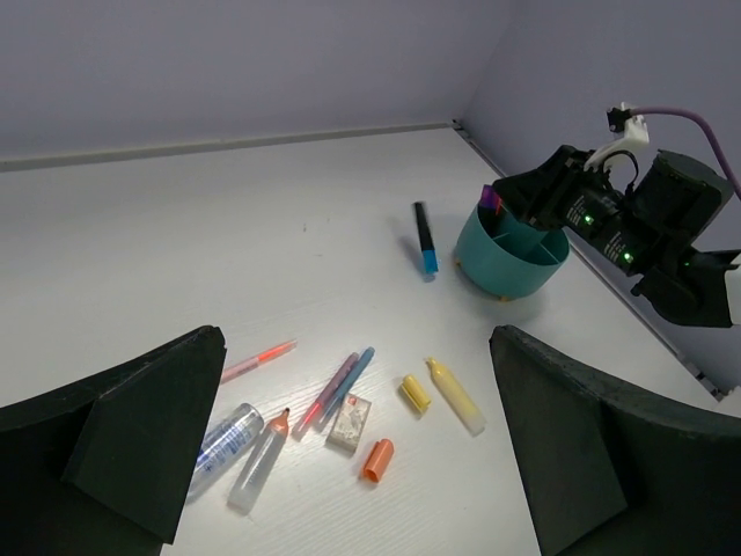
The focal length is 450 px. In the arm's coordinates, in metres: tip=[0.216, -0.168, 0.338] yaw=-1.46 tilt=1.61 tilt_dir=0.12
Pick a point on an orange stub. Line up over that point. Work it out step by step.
Orange stub: pixel (382, 452)
Spot straight below the gripper: (260, 547)
Offset right in the picture ≈ 0.105 m
Offset up in the picture ≈ 0.088 m
Picture right, in the arm's axes = (cos(yaw), sin(yaw)) = (cos(-1.46), sin(-1.46)) = (0.111, -0.994)
Picture up, in the arm's axes = (-sin(yaw), cos(yaw)) = (0.994, 0.111)
Move = offset right × picture right + offset up × picture up = 0.105 × (0.111, -0.994) + 0.088 × (0.994, 0.111) = (0.099, -0.095) m
New position = tip + move = (0.216, -0.168) + (0.099, -0.095) = (0.315, -0.263) m
Distance to move = √(0.099² + (-0.095)²) = 0.137 m
Lined up before the move (within 0.02 m)? 0.137 ≥ 0.02, so no
